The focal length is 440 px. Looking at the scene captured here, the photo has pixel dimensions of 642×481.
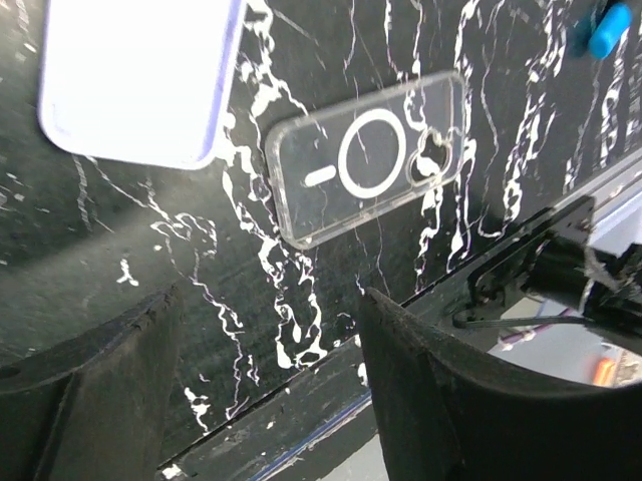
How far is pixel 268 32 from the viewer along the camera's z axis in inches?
8.38

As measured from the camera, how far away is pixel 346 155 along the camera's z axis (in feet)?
0.887

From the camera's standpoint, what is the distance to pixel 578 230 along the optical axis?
49.3 centimetres

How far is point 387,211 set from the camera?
0.311m

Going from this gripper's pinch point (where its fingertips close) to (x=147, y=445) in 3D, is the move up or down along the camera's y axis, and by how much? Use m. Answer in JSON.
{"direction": "down", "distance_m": 0.034}

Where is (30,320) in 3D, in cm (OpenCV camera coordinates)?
(-13.4, 3.7, 18.5)

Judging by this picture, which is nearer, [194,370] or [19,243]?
[19,243]

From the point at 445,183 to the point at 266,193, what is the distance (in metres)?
0.147

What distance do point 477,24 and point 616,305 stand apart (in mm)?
245

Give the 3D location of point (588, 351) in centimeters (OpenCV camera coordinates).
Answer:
(39.7, 16.6, 68.4)

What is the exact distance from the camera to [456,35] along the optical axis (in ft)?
0.966

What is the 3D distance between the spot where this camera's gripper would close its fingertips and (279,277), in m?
0.122

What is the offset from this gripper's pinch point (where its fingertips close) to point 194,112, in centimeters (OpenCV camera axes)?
(-4.1, -7.9, 5.0)

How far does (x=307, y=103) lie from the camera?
240 millimetres

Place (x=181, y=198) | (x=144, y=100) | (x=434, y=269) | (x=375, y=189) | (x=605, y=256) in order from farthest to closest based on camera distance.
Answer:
(x=605, y=256), (x=434, y=269), (x=375, y=189), (x=181, y=198), (x=144, y=100)

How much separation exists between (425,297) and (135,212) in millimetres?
257

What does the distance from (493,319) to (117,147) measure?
384 millimetres

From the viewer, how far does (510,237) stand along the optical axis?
43.2cm

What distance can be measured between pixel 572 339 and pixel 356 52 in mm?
554

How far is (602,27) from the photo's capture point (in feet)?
1.269

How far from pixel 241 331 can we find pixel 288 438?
0.119 meters

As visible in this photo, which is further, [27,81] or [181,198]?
[181,198]

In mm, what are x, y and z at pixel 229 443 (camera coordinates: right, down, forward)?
(-64, 141, 294)

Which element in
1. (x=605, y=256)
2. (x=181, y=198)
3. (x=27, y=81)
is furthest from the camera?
(x=605, y=256)

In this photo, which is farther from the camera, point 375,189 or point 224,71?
point 375,189

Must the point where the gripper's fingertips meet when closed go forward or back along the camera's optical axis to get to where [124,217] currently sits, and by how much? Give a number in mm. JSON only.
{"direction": "forward", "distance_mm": 50}

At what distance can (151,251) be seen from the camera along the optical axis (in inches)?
8.33
